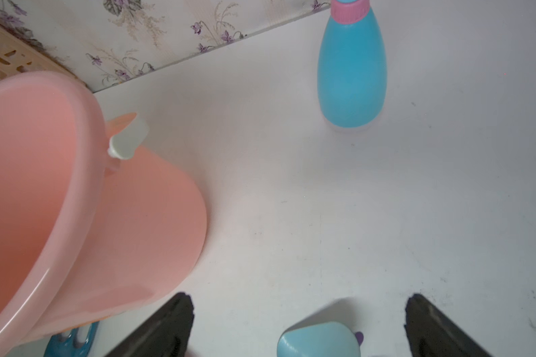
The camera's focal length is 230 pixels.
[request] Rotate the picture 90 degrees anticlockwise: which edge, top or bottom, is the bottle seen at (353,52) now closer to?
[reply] top
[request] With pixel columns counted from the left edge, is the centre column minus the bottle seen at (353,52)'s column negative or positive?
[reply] negative
